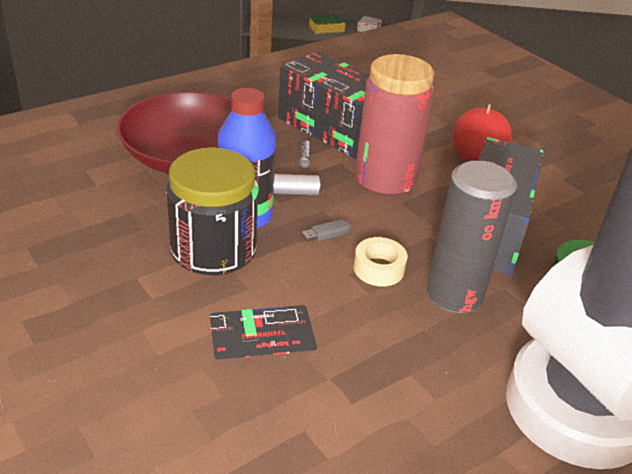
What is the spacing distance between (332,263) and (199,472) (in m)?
0.26

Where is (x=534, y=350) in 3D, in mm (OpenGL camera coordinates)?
(175, -90, -596)

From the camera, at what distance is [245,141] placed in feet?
2.25

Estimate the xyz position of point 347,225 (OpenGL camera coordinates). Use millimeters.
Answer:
(31, 11, -747)

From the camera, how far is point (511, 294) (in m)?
0.70

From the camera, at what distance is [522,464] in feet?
1.81

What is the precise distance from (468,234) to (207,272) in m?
0.23

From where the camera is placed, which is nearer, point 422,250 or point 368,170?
point 422,250

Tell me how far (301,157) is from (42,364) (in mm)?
370

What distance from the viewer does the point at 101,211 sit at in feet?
2.47

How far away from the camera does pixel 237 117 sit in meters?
0.69

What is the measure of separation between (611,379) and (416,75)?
363mm

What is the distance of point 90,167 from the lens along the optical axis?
2.662 feet

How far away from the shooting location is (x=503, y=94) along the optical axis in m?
1.02

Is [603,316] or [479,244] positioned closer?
[603,316]

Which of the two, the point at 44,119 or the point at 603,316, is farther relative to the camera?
the point at 44,119

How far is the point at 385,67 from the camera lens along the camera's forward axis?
74.5 cm

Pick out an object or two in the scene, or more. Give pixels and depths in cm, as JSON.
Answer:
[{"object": "card", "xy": [262, 332], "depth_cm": 63.7}, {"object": "plug", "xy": [327, 230], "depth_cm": 73.8}]
